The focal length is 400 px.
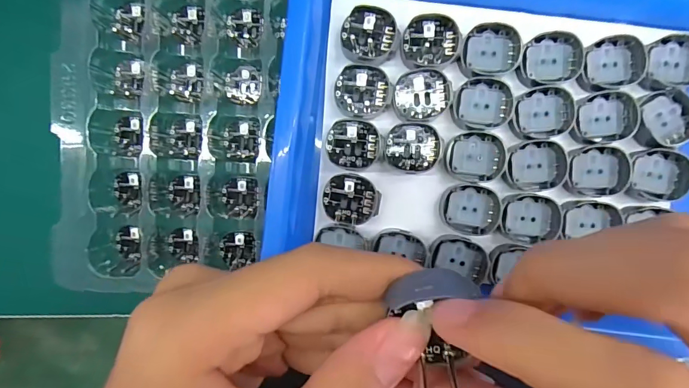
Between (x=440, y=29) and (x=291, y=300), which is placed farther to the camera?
(x=440, y=29)

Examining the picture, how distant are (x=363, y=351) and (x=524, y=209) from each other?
13.0cm

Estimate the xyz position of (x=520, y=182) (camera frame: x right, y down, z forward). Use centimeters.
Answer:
(8.9, -0.6, 20.0)

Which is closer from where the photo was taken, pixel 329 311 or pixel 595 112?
pixel 329 311

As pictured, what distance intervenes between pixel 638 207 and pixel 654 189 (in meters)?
0.01

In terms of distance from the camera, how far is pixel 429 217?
0.21 metres

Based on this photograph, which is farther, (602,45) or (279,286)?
(602,45)

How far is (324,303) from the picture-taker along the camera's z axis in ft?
0.40

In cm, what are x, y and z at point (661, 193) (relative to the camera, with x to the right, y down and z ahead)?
(15.9, 0.0, 19.8)

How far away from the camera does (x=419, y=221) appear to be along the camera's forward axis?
0.21 metres

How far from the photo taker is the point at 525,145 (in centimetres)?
19.9

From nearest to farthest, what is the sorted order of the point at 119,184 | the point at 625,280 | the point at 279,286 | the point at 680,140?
the point at 625,280 → the point at 279,286 → the point at 680,140 → the point at 119,184

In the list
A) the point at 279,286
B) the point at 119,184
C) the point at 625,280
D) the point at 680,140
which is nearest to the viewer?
the point at 625,280

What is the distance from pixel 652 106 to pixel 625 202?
0.162ft

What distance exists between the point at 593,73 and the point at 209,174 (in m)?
0.20

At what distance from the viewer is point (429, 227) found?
20.8 cm

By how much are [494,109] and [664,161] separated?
87 millimetres

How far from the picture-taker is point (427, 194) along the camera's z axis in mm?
208

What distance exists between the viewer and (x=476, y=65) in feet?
0.65

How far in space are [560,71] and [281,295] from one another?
17.7 centimetres

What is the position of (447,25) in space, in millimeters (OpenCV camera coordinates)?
(51, -83, 195)

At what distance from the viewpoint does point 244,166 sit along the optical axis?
0.733ft

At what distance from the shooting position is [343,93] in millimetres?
198
